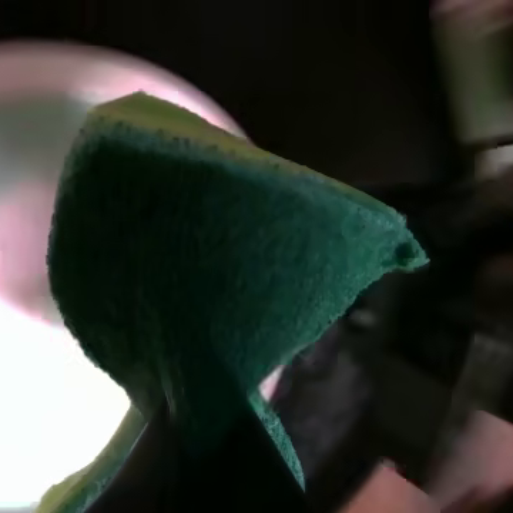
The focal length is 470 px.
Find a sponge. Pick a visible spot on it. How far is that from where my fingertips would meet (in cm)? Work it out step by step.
Where the fingertips would meet: at (199, 421), depth ≈ 9.5 cm
Sponge: at (218, 248), depth ≈ 8.8 cm
Ahead = object depth − fingertip depth = 8.8 − 9.5 = -0.7 cm
Right of the fingertips ≈ 0.4 cm
Down from the fingertips ≈ -3.5 cm
Distance = √(ahead² + right² + down²) = √((-0.7)² + 0.4² + (-3.5)²) = 3.6 cm
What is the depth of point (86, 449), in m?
0.187
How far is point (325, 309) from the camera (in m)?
0.096
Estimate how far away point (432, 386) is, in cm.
12.1
